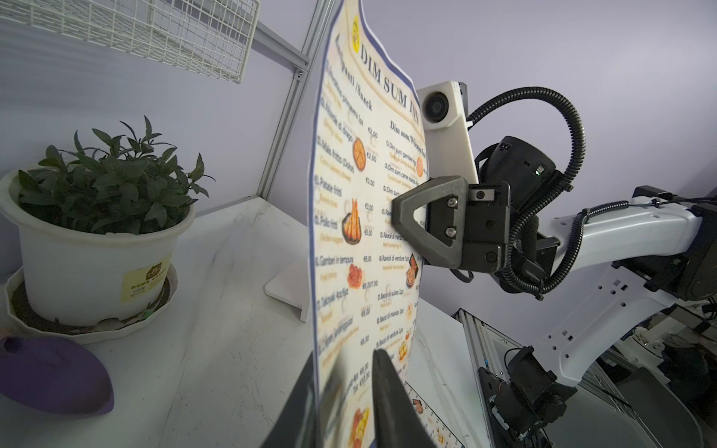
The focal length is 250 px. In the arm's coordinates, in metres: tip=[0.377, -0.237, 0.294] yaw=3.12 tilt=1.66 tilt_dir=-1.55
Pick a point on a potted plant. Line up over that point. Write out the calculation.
Potted plant: pixel (100, 217)
Going straight down, the gripper lands at: (337, 390)
Offset right in the picture: about -0.235 m
Offset up in the picture: about 0.174 m
Picture right, in the arm's axes = (cos(yaw), sin(yaw)) = (cos(3.12), sin(3.12)) = (-1.000, 0.022)
Picture up, in the arm's axes = (-sin(yaw), cos(yaw)) = (-0.022, -1.000)
Move = offset right * picture right + offset up * picture up = -0.235 * (-1.000, 0.022) + 0.174 * (-0.022, -1.000) = (0.231, -0.179) m
New position = tip + move = (0.377, -0.237) + (0.231, -0.179) = (0.608, -0.416) m
Length of the move = sqrt(0.231^2 + (-0.179)^2) = 0.292 m
Lined up before moving (within 0.02 m)? 0.292 >= 0.02, so no
